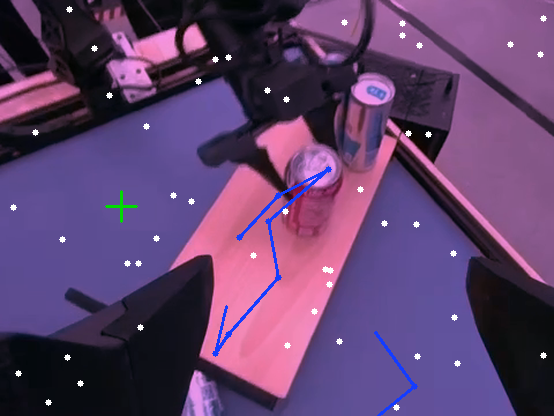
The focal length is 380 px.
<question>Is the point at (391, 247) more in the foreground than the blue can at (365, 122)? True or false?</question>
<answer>false</answer>
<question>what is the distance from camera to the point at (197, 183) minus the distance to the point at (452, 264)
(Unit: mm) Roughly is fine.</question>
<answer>In this image, the point at (197, 183) is behind the point at (452, 264) by roughly 89 millimetres.</answer>
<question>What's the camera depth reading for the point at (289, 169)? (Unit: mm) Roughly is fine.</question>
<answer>The range from the camera to the point at (289, 169) is 411 millimetres.</answer>
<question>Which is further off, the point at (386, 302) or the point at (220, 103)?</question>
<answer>Seen from the camera, of the point at (386, 302) and the point at (220, 103) the further one is the point at (220, 103).</answer>
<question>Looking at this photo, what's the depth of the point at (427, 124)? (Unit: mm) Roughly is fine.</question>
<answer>By my estimate, the point at (427, 124) is 971 millimetres from the camera.</answer>
